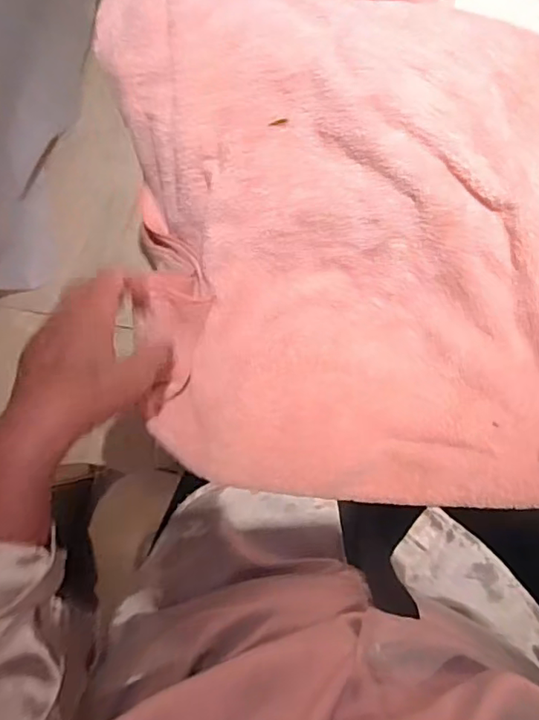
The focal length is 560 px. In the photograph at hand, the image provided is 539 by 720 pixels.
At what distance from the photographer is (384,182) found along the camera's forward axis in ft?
1.376

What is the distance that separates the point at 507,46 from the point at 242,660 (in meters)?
0.452

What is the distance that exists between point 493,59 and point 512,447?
313 millimetres

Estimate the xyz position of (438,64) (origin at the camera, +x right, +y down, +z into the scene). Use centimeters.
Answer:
(13.2, -22.8, 40.4)

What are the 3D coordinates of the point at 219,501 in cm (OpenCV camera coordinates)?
(-3.3, 11.1, 46.1)

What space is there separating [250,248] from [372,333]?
0.130 m

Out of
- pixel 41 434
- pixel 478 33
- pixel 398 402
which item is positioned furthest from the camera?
pixel 398 402

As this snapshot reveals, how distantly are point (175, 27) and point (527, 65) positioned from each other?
269 millimetres

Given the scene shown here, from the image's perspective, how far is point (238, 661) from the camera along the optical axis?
0.926 ft

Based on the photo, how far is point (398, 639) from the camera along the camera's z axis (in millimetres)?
319

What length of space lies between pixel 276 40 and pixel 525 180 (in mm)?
214

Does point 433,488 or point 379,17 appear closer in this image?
point 379,17

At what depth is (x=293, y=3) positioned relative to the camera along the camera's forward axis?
411 mm

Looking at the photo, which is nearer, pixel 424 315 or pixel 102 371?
pixel 102 371

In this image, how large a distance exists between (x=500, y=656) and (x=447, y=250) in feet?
0.991

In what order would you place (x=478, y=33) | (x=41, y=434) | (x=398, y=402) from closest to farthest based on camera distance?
(x=41, y=434)
(x=478, y=33)
(x=398, y=402)

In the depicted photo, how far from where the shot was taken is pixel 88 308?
40.8 cm

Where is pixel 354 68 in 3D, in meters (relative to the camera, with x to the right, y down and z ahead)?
(0.064, -0.208, 0.387)

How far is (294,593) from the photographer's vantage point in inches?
15.94

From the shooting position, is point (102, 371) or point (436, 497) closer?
point (102, 371)

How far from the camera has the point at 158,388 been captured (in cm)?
51.1

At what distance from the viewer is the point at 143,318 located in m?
0.500

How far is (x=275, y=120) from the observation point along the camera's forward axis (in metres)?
0.421
